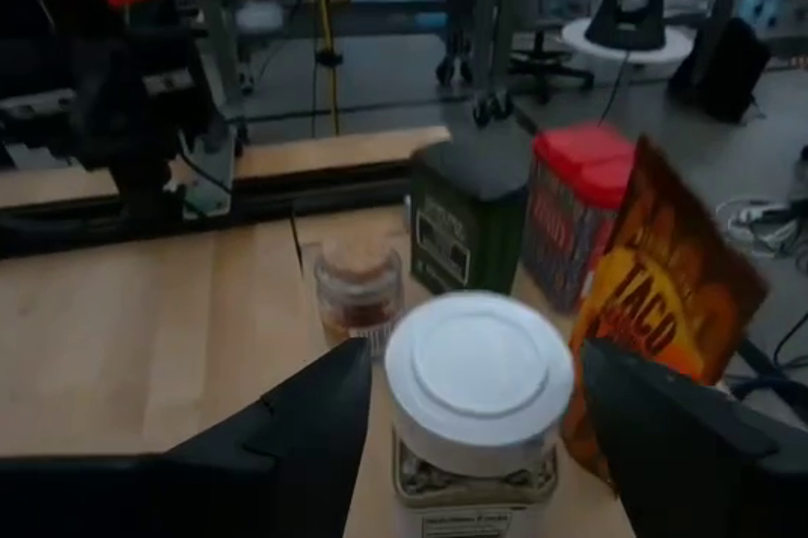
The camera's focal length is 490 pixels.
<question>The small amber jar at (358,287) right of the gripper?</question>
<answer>no</answer>
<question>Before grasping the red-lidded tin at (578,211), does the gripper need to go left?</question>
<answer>no</answer>
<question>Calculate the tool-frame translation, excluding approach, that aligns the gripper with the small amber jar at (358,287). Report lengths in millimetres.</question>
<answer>43 mm left, then 25 mm down</answer>
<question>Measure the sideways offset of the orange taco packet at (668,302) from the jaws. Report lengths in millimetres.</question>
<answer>63 mm right</answer>
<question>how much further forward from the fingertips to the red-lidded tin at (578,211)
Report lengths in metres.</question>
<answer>0.130 m</answer>
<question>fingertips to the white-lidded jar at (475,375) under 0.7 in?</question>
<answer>yes</answer>
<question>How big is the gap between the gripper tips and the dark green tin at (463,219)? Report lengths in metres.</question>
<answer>0.125 m</answer>
